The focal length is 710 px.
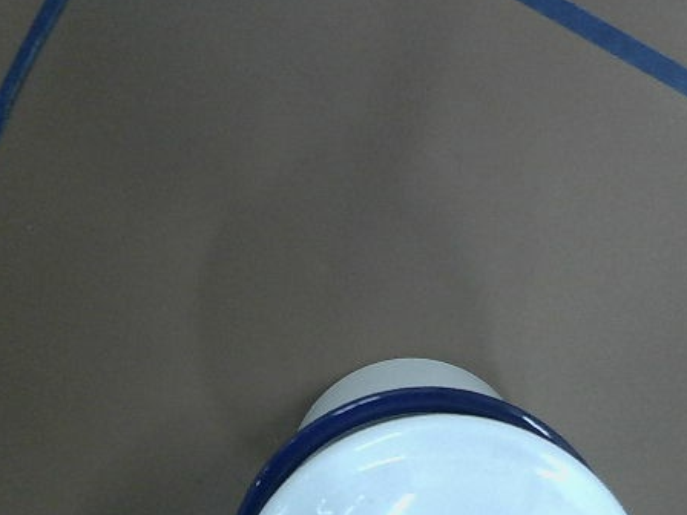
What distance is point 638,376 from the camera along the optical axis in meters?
0.285

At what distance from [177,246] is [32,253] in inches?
2.23

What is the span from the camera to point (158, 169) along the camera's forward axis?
29.2 cm

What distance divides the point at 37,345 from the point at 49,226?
0.157 feet

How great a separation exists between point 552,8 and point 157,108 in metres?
0.163

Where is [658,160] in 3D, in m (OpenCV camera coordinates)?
(0.128, -0.040, 0.282)

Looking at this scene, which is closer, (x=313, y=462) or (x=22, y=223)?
(x=313, y=462)

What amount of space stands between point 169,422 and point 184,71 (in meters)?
0.141

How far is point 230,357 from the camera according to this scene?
0.956 ft

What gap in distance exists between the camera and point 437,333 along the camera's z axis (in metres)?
0.288

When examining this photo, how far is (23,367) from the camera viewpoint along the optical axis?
0.294 m

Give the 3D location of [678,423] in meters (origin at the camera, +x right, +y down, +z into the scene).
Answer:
(0.139, 0.069, 0.284)

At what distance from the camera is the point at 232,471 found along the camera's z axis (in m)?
0.292

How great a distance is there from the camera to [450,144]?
0.286m

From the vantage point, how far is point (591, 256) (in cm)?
28.4

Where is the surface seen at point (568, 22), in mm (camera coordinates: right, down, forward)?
(90, -95, 283)

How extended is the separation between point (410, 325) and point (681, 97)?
0.145m

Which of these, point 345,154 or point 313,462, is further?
point 345,154

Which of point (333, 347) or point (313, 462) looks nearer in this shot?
point (313, 462)

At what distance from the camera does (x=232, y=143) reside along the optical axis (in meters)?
0.290

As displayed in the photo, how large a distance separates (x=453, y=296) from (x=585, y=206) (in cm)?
6.5
